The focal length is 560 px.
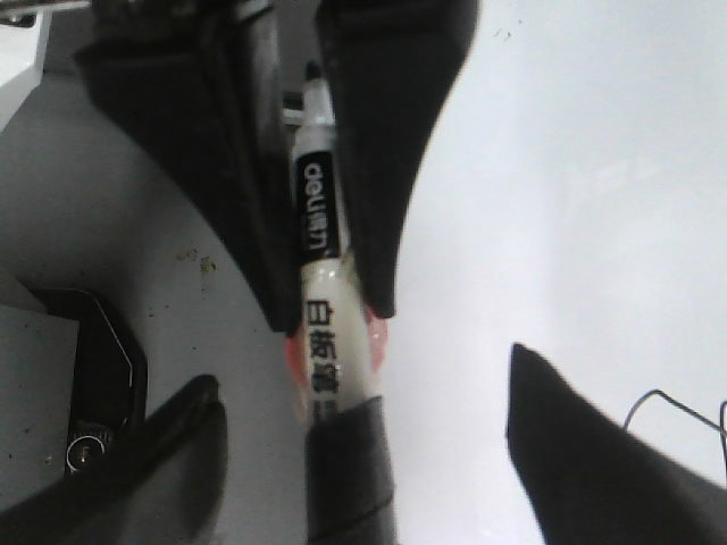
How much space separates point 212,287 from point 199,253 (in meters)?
0.08

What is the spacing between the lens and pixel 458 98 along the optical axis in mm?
435

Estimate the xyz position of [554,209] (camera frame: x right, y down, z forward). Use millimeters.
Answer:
(128, -33, 368)

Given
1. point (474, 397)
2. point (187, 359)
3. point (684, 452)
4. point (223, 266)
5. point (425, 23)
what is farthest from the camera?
point (223, 266)

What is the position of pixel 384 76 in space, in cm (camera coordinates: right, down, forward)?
(0.4, -2.9, 9.0)

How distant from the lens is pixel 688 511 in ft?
0.21

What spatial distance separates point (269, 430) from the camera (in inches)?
42.02

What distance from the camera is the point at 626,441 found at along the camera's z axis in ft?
0.27

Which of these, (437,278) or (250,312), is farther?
(250,312)

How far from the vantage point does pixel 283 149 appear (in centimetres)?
12.7

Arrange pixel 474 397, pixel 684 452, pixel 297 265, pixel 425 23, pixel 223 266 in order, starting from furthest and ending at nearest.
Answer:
pixel 223 266, pixel 474 397, pixel 684 452, pixel 297 265, pixel 425 23

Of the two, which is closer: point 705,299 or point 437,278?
point 705,299

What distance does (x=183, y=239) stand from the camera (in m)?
1.13

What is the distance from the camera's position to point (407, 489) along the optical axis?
15.85 inches

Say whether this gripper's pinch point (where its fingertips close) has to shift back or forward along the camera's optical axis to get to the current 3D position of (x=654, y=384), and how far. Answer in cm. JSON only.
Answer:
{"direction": "forward", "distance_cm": 19.3}

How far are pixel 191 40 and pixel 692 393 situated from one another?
0.31m

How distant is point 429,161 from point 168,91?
0.37m

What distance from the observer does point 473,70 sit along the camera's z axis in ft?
1.41

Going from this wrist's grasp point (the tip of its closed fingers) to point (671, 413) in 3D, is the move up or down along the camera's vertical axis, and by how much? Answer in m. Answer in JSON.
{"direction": "down", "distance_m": 0.051}

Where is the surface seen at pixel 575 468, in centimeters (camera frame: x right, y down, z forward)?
(3.3, 3.2, 8.7)

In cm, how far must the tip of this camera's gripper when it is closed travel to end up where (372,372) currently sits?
1.4

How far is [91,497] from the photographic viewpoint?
0.07m

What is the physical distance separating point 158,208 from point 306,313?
3.543 feet

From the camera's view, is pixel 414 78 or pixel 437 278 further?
pixel 437 278

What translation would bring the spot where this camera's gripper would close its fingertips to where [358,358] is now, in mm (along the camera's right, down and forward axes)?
(-3, -9, 11)

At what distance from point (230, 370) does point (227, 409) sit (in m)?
0.07

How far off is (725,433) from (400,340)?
0.708 ft
